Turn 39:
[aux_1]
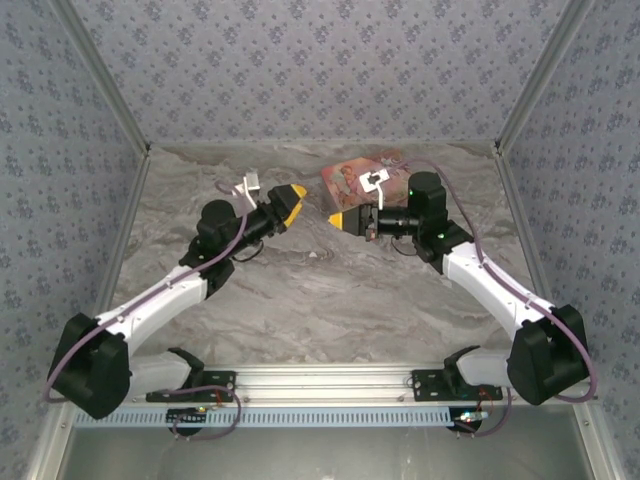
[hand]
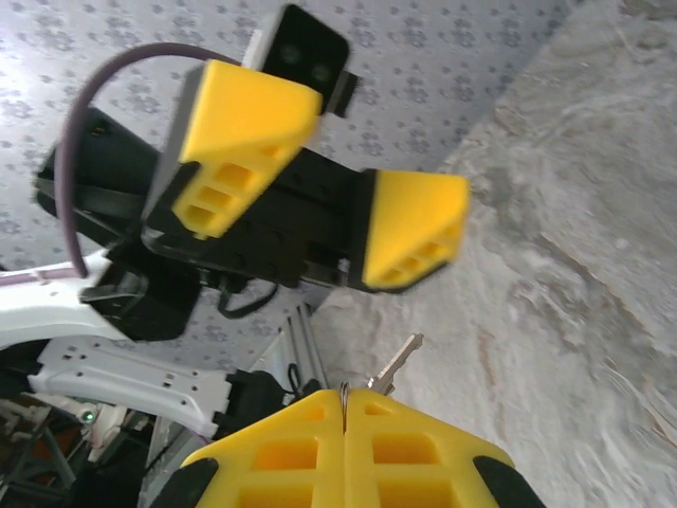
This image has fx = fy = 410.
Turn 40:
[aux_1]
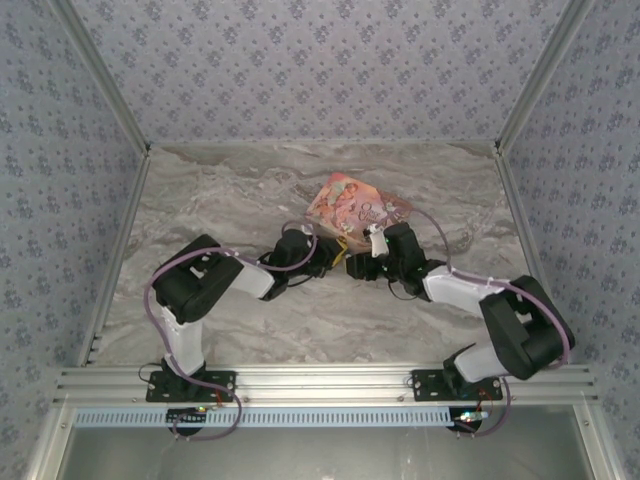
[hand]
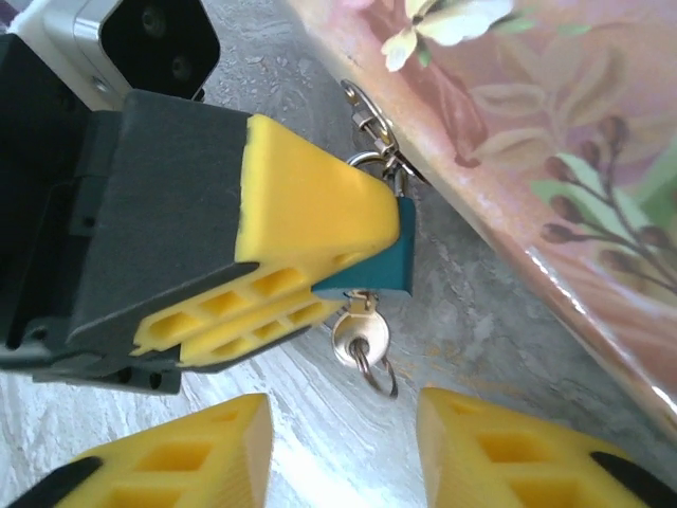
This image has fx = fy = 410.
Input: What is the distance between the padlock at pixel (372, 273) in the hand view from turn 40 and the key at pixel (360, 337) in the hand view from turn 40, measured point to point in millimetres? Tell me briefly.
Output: Looks like 16 millimeters.
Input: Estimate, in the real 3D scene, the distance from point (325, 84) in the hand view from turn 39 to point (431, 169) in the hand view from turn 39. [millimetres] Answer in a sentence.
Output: I'd say 587 millimeters.
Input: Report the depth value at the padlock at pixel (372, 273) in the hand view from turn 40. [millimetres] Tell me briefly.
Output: Roughly 97 millimeters from the viewpoint.
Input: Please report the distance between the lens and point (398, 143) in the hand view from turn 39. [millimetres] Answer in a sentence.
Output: Point (398, 143) in the hand view from turn 39 sits about 730 millimeters away.
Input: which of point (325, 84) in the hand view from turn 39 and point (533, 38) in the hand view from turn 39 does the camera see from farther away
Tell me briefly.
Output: Farther: point (533, 38) in the hand view from turn 39
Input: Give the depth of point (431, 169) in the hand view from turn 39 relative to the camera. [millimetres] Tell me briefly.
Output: Approximately 764 millimeters.
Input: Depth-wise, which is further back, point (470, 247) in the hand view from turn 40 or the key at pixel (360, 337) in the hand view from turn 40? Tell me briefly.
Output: point (470, 247) in the hand view from turn 40
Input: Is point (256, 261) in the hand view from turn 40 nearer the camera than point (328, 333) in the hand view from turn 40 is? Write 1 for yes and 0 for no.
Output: 1
